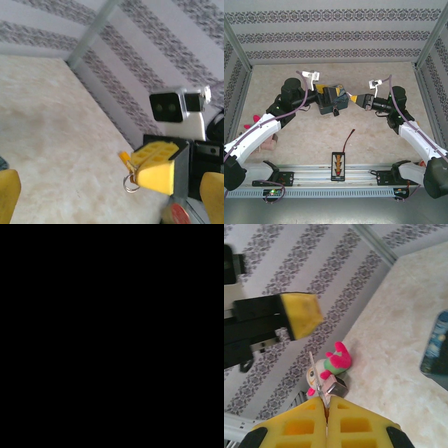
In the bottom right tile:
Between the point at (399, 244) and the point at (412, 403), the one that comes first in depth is the point at (412, 403).
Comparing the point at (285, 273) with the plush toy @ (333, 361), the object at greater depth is the point at (285, 273).
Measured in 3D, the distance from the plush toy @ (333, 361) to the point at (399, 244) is 0.548 m.
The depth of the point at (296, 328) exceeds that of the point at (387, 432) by 0.157 m.
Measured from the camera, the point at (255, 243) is 0.657 m away.
